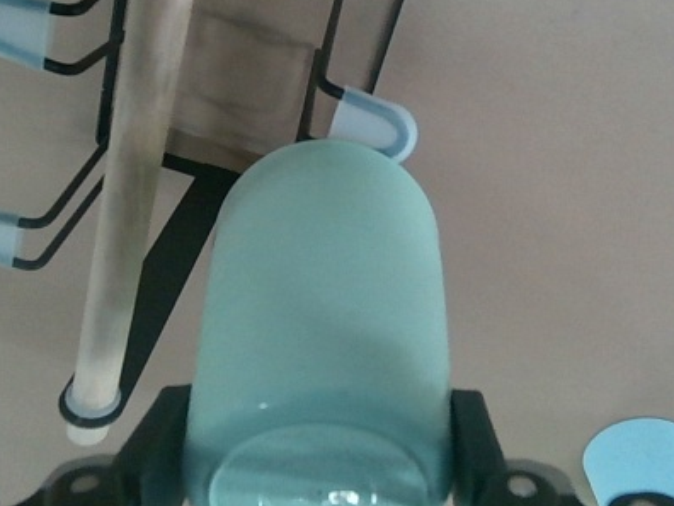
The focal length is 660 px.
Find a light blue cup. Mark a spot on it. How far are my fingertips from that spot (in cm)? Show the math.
Where the fingertips would meet: pixel (326, 421), depth ≈ 16.4 cm
Light blue cup: pixel (319, 413), depth ≈ 12.0 cm
Forward = object depth − fingertip depth = 12.0 − 16.4 = -4.4 cm
Right of the fingertips ≈ 0.2 cm
Down from the fingertips ≈ -1.8 cm
Straight-line distance = √(forward² + right² + down²) = √((-4.4)² + 0.2² + (-1.8)²) = 4.8 cm
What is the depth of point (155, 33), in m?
0.147
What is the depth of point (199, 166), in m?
0.356
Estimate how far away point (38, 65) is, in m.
0.176
